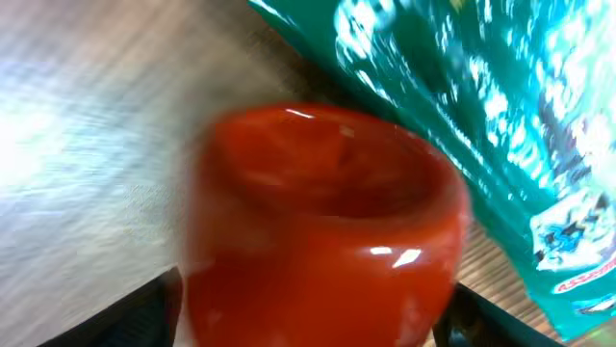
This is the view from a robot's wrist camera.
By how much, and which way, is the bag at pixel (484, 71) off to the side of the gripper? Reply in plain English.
Just about 4.9 centimetres to the right.
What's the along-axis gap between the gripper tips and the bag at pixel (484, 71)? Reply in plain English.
About 1.6 centimetres along the axis.
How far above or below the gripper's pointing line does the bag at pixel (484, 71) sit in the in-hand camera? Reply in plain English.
Around 6.1 centimetres up, I think.
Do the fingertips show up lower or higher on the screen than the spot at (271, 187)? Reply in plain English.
In the picture, the fingertips appear lower than the spot at (271, 187).
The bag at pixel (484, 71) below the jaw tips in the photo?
No.
